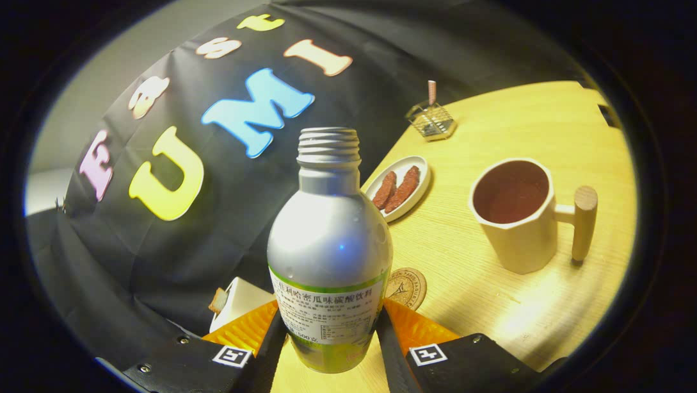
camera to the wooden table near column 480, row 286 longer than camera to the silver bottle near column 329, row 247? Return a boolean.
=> true
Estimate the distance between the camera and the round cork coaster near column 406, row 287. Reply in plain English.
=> Relative to the camera, the round cork coaster near column 406, row 287 sits at a depth of 27 cm.
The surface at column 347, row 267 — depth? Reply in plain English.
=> The distance from the camera to the surface at column 347, row 267 is 8 cm.
